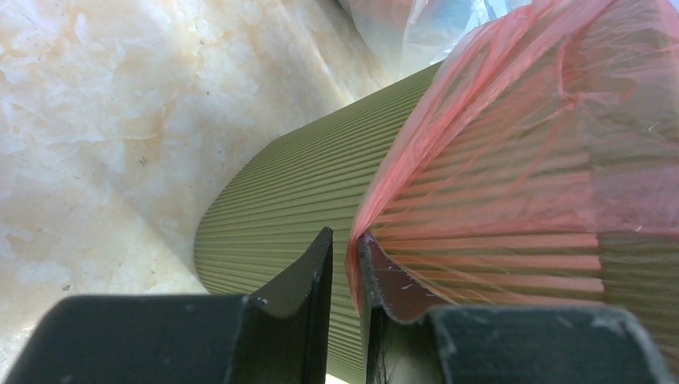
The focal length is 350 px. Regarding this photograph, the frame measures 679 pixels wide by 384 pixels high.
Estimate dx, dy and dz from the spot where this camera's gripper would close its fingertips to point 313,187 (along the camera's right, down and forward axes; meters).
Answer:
(-0.018, -0.022, 0.050)

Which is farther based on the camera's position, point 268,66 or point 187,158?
point 268,66

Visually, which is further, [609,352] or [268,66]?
[268,66]

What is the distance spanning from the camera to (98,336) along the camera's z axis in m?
0.03

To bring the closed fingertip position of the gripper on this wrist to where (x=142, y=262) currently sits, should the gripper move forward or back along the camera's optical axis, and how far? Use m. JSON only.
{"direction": "forward", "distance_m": 0.112}

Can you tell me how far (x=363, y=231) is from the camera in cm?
14.1

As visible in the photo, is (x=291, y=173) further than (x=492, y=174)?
Yes

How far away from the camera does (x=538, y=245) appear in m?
0.12

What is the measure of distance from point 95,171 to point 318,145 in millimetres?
163

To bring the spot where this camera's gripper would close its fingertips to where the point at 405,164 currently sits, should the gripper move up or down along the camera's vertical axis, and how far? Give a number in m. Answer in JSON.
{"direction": "up", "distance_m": 0.031}

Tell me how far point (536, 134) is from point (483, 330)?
11.8 cm

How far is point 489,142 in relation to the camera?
13.5 centimetres

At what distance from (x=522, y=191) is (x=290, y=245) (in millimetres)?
123

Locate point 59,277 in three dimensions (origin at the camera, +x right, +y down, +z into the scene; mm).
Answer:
(-187, 56, 224)

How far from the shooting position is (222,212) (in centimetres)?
28.0

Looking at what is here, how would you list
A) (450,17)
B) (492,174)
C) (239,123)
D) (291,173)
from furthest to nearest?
(450,17)
(239,123)
(291,173)
(492,174)

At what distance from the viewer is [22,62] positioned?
0.728 ft

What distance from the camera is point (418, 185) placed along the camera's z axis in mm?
144

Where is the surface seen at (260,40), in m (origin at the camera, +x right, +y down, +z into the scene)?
(-0.090, -0.162, 0.368)

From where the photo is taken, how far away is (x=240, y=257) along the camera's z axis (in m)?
0.24

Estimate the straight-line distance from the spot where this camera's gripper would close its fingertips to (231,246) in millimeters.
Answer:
131

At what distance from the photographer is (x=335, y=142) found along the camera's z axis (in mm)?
210

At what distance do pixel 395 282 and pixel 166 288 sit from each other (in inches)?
9.67

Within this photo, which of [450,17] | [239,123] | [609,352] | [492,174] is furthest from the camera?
[450,17]

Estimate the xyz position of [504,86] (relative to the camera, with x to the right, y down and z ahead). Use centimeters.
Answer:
(6.5, -4.3, 13.9)

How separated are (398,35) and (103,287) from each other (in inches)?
15.05

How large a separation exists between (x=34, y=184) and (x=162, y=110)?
0.10m
